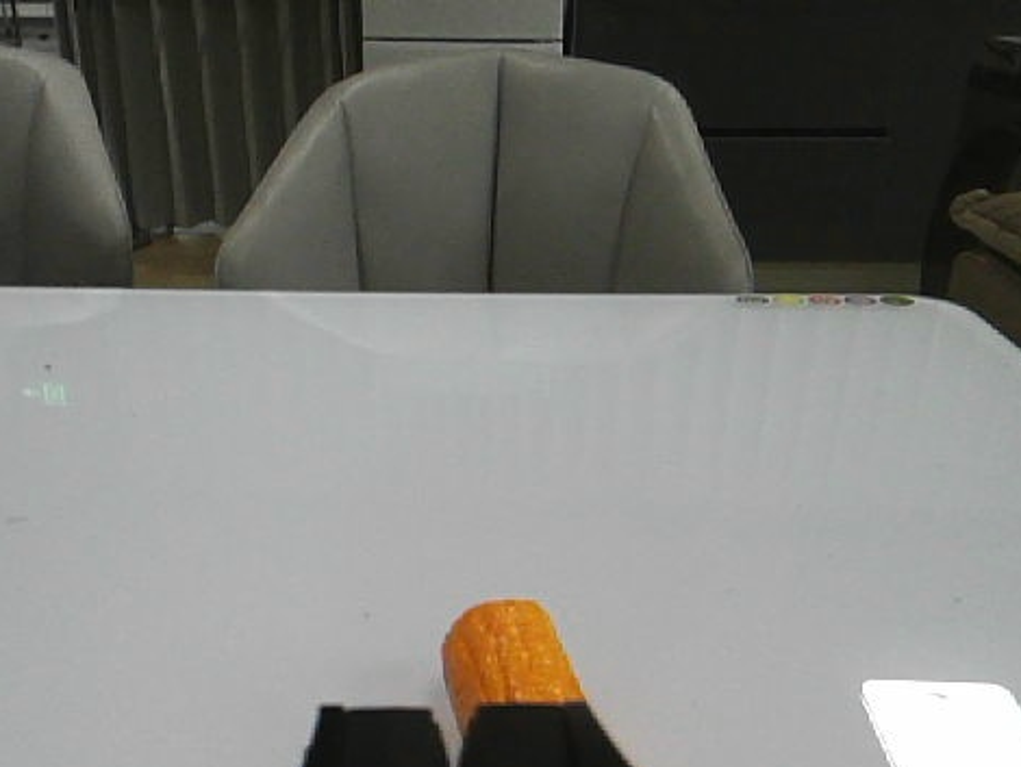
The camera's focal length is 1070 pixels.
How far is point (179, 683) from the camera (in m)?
0.419
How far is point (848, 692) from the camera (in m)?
0.415
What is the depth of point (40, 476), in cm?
57.5
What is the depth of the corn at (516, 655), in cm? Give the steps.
True size ≈ 4.3 cm
Edges: (446, 674), (561, 644)
Apparent size = √((561 − 446)² + (674 − 644)²) = 119 px
Distance from the camera = focal length × true size ÷ apparent size = 1070 × 4.3 ÷ 119 = 38.7 cm
